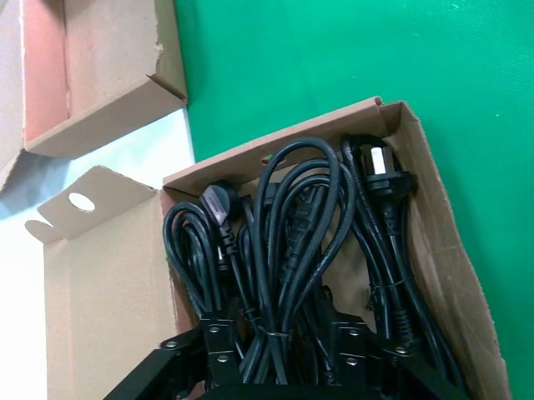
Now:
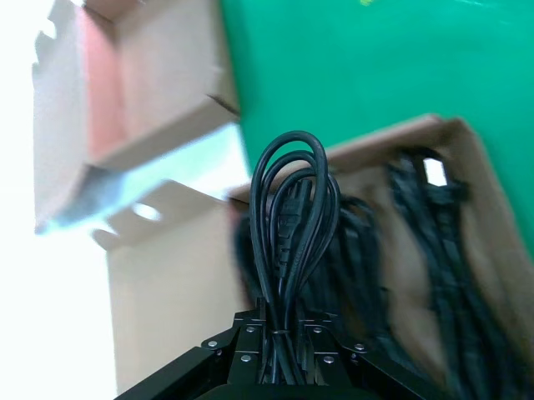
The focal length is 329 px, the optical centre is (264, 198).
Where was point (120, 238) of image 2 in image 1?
[56, 230]
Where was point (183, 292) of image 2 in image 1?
[118, 289]
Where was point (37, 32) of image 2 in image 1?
out of view
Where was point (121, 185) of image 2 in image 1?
[64, 174]
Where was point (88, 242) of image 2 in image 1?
[24, 234]
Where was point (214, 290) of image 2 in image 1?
[149, 287]
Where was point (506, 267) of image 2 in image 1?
[448, 264]
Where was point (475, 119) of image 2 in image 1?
[425, 107]
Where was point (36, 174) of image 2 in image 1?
out of view
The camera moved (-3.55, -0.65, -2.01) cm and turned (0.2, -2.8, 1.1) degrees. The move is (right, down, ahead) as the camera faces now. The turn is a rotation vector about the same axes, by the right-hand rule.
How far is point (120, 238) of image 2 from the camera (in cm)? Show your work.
Match in image 1: (56, 230)
Lens distortion: small
Corrected for the turn = (56, 230) rotated by (-0.2, 2.8, -1.1) degrees = (78, 234)
Parallax in x = 78 - 120 = -42 px
Pixels from centre = 78 - 264 = -186 px
Depth = (focal length × move right - pixels from centre × move ahead) / parallax = (329 × (-3.55) - (-186) × (-2.01)) / (-42) = (-1167.95 - 373.86) / (-42) = -1541.81 / (-42) = 36.7 cm
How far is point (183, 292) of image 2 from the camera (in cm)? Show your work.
Match in image 1: (118, 289)
Lens distortion: small
Corrected for the turn = (118, 289) rotated by (-0.2, 2.8, -1.1) degrees = (138, 291)
Parallax in x = 138 - 183 = -45 px
Pixels from centre = 138 - 264 = -126 px
Depth = (focal length × move right - pixels from centre × move ahead) / parallax = (329 × (-3.55) - (-126) × (-2.01)) / (-45) = (-1167.95 - 253.26) / (-45) = -1421.21 / (-45) = 31.6 cm
